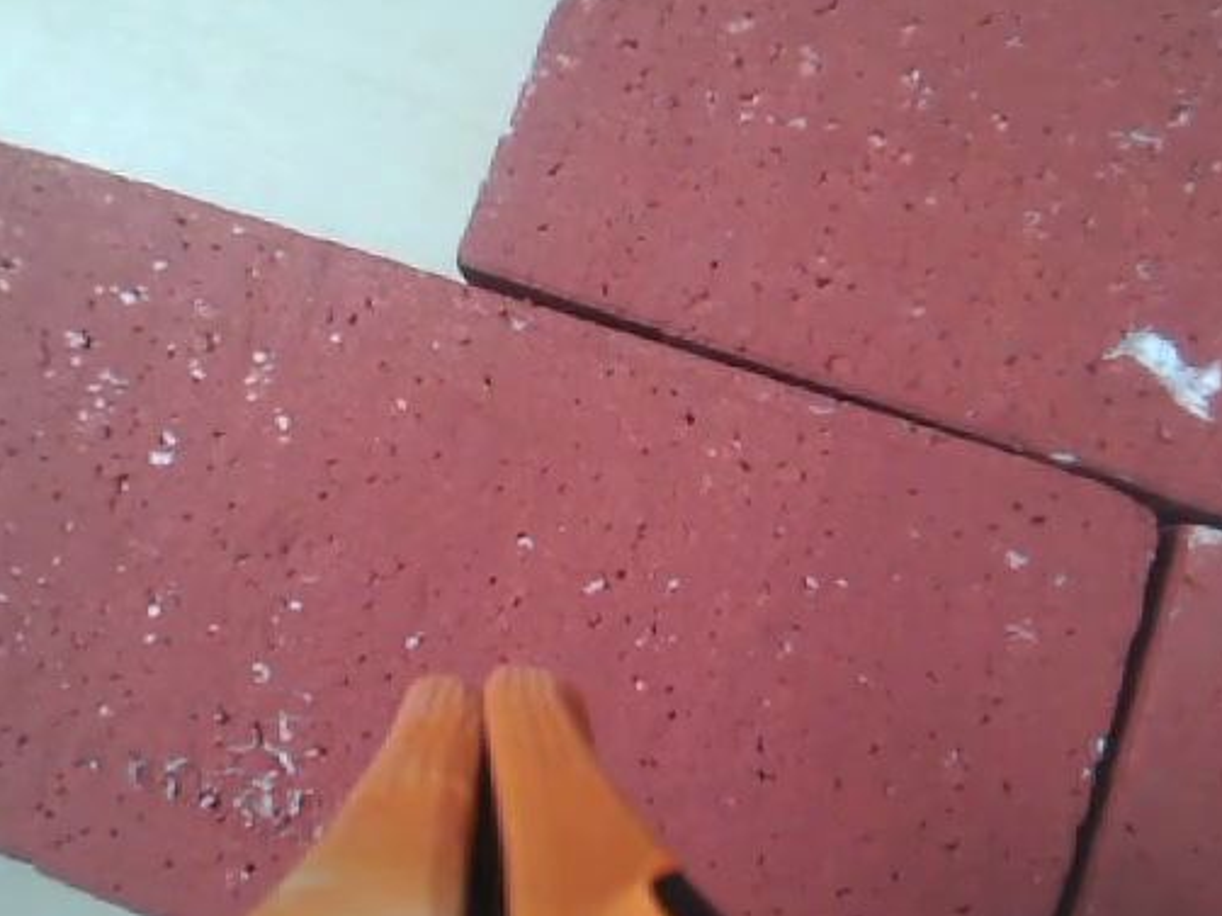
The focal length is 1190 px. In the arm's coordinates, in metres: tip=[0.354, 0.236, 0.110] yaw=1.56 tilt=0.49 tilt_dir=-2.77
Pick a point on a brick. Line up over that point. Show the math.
Brick: pixel (931, 166)
Going straight down, the gripper lands at: (572, 688)
Error right in the image ≈ 0.058 m
Error up in the image ≈ 0.089 m
Image right, in the arm's axes = (cos(yaw), sin(yaw)) = (cos(1.56), sin(1.56)) = (0.011, 1.000)
Image up, in the arm's axes = (-sin(yaw), cos(yaw)) = (-1.000, 0.011)
Move = error right × image right + error up × image up = 0.058 × (0.011, 1.000) + 0.089 × (-1.000, 0.011) = (-0.088, 0.059) m
Target = tip + move = (0.354, 0.236) + (-0.088, 0.059) = (0.266, 0.295) m
Length of the move = √((-0.088)² + 0.059²) = 0.106 m
Already lined up (within 0.02 m)? 0.106 ≥ 0.02, so no
